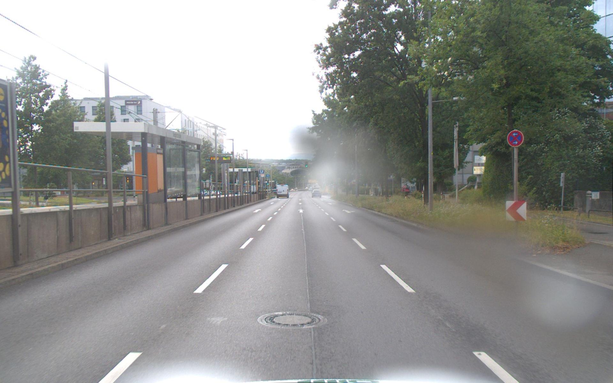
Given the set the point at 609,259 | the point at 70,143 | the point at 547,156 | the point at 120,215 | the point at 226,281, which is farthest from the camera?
the point at 70,143

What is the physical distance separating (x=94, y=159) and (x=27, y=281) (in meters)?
67.6

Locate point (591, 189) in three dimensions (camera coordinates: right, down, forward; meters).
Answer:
(14.54, 0.05, 26.76)

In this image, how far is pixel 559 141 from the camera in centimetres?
2646

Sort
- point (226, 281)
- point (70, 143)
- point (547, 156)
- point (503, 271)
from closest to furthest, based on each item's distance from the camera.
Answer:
point (226, 281), point (503, 271), point (547, 156), point (70, 143)

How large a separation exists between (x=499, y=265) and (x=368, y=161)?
2746 centimetres

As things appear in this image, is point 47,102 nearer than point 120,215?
No

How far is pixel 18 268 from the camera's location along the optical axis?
923cm

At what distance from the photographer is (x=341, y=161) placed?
58.3m

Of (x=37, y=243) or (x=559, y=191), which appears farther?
(x=559, y=191)

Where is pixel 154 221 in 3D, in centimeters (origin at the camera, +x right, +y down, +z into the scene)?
(-555, 111, 1819)

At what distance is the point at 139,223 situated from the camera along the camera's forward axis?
16.5 meters

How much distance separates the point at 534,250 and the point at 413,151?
49.4 feet

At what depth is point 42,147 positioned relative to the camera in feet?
161

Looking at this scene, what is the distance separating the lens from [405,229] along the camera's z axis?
2005cm

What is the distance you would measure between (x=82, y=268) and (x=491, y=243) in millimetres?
10101

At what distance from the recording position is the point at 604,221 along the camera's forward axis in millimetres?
20194

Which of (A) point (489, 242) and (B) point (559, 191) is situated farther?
(B) point (559, 191)

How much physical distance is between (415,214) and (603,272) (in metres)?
14.3

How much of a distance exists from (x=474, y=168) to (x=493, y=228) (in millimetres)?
55167

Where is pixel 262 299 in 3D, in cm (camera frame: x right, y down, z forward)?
(-71, 153, 745)

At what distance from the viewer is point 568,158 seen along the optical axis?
85.2 feet

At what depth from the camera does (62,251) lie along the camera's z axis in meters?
11.2
